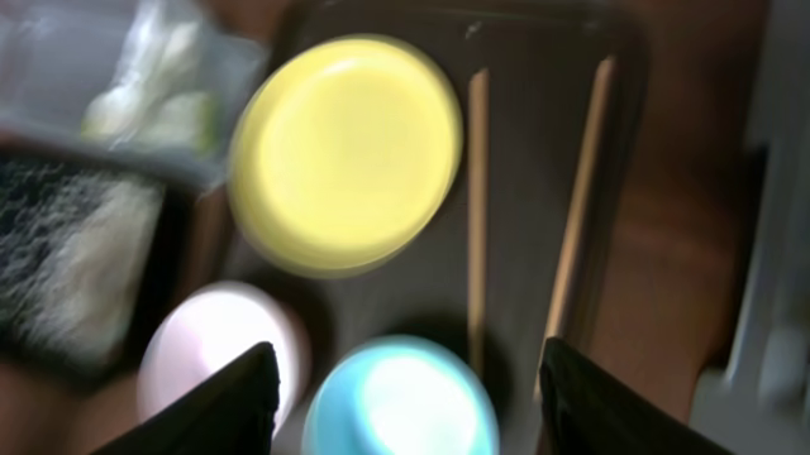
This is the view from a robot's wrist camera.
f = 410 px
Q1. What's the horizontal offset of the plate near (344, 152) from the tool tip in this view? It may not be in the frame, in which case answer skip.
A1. 4.8 centimetres left

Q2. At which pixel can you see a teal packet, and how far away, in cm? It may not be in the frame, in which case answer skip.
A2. skip

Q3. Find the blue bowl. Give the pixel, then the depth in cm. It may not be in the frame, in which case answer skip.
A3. (399, 405), 29.3 centimetres

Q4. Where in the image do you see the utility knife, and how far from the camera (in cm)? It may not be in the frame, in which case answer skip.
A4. skip

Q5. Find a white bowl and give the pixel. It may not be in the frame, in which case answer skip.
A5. (223, 348)

